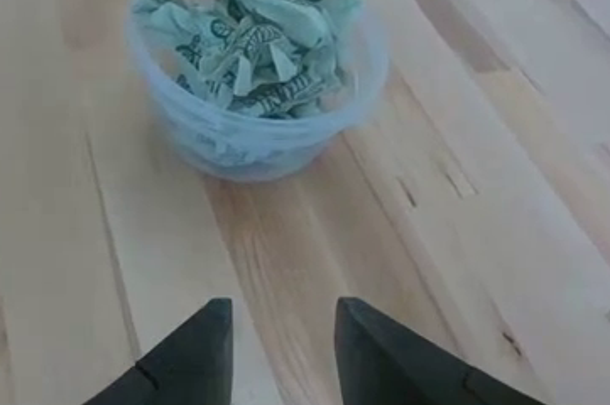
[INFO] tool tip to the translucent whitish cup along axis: 0.11 m
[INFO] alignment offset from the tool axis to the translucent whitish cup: Left by 0.01 m and up by 0.01 m
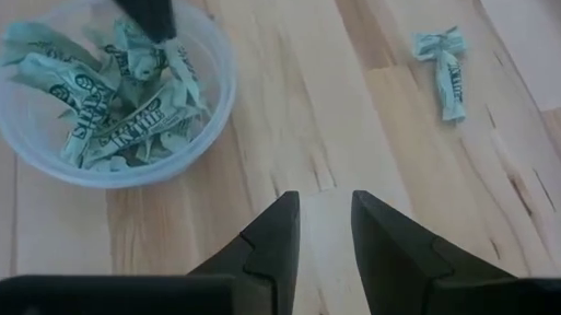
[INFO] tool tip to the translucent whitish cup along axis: 0.06 m
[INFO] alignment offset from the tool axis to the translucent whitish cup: Left by 0.13 m and up by 0.01 m
